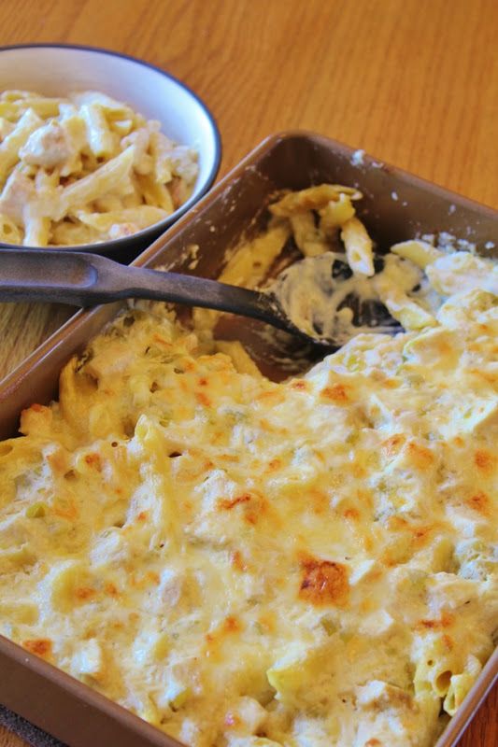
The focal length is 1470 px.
**I need to know: is the pasta piece at pixel (311, 199) over 38 centimeters from the camera? (Y/N)**
Y

**Please compute the straight-line distance between the point at (416, 308) and the pasta piece at pixel (311, 199). A rough figure will do.**
9 centimeters

**the point at (254, 525) or the point at (416, 308) nearer to camera**
the point at (254, 525)

**Work out how far the point at (84, 552) is from the camera's viewpoint. A rough figure will do.**
59 centimeters

**Guess how far the point at (127, 348) is from the lens. A rough figure will do.**
67 centimeters

**Not the pixel distance, the real one: how far is the point at (254, 525) from the point at (84, 552)? A rough figure will do.**
7 centimeters

